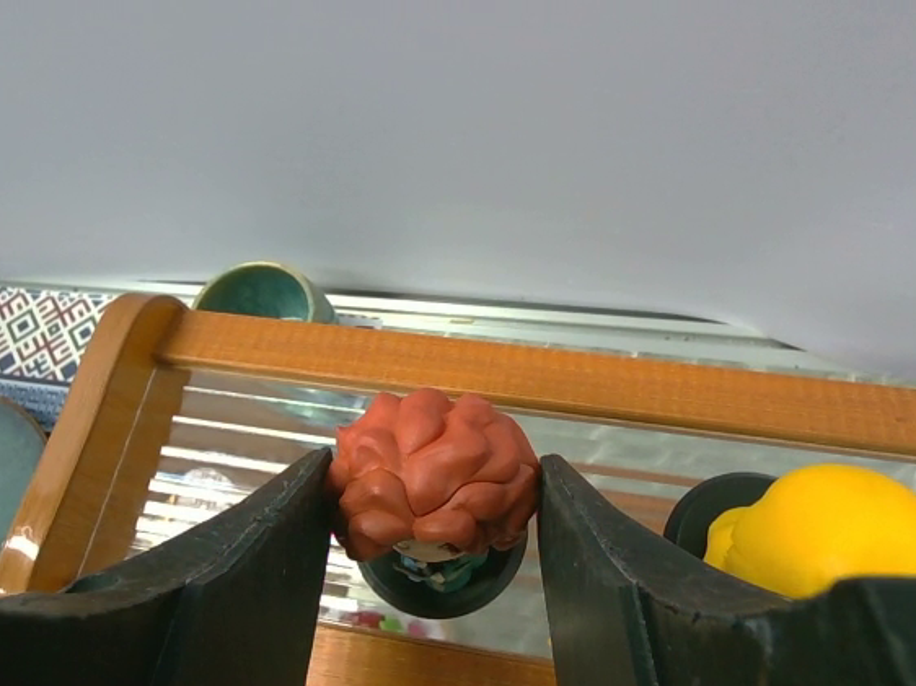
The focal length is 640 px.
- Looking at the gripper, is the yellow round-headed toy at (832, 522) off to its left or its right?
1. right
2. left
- 1
